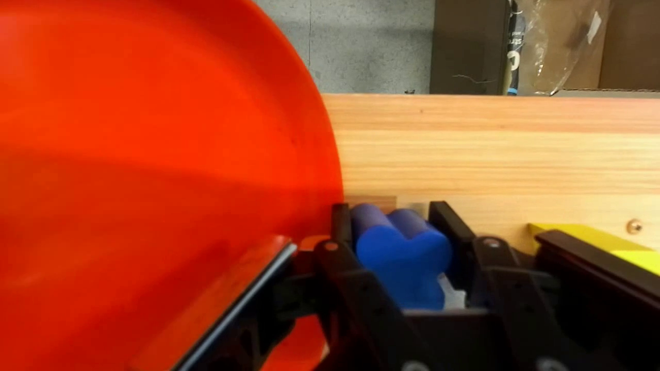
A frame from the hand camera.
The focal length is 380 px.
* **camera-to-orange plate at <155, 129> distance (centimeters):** 16.5
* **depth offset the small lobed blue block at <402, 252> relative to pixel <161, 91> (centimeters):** -2.7
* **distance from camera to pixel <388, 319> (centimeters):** 8.0
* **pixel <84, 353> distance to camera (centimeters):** 17.0
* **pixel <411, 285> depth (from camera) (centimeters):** 13.5
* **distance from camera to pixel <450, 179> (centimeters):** 18.1
